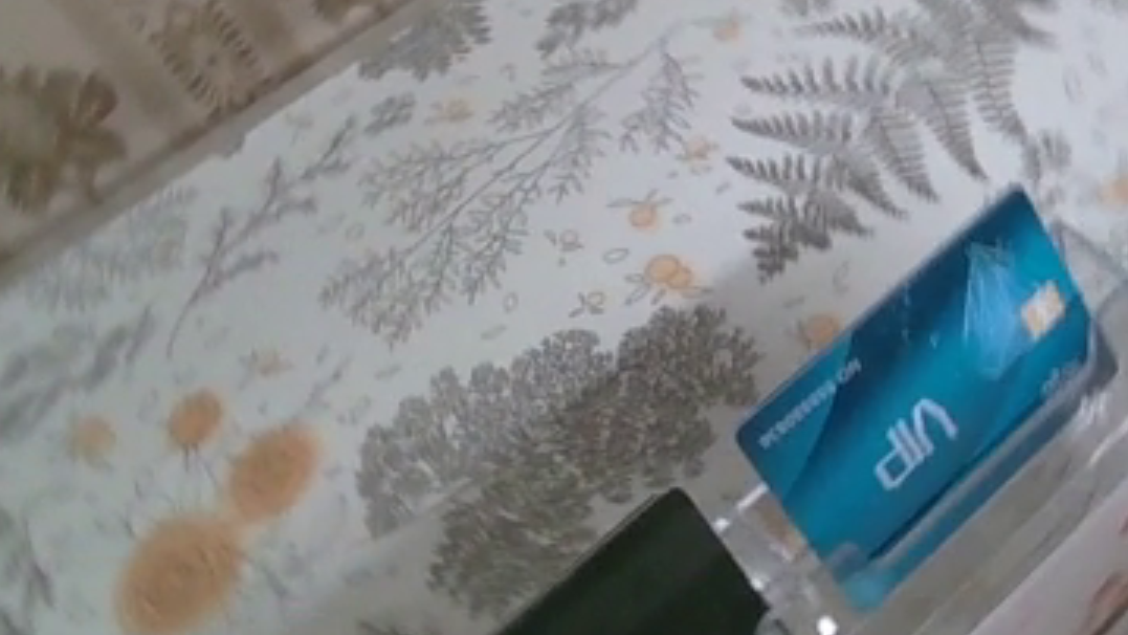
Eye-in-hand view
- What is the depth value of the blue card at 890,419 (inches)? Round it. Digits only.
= 10
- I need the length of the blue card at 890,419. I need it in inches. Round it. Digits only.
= 3
